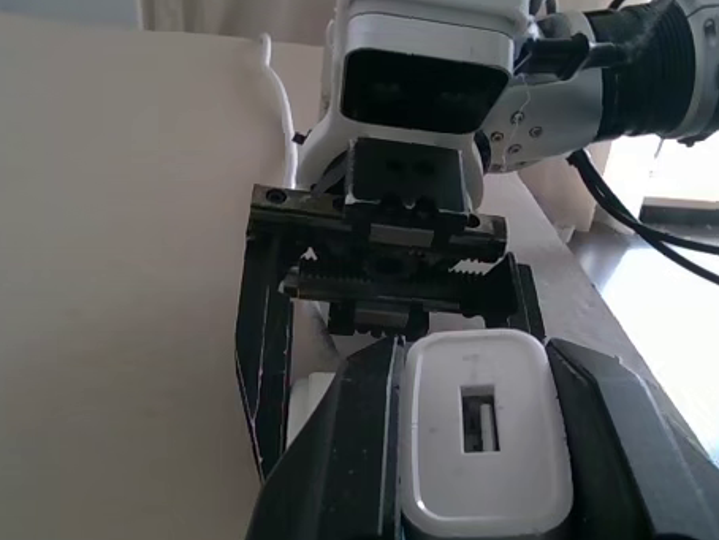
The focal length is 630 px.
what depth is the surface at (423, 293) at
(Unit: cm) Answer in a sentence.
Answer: Along the camera's viewing axis, the surface at (423, 293) is 21 cm out.
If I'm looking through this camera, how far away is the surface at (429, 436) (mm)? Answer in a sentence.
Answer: The depth of the surface at (429, 436) is 79 mm.
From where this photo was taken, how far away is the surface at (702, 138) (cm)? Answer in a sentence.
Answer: The surface at (702, 138) has a depth from the camera of 27 cm.
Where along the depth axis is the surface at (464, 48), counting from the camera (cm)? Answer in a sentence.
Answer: The estimated depth of the surface at (464, 48) from the camera is 15 cm.
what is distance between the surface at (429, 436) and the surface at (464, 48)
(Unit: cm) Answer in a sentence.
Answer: Measured in 3D, the distance from the surface at (429, 436) to the surface at (464, 48) is 10 cm.
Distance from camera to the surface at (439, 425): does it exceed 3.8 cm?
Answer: Yes
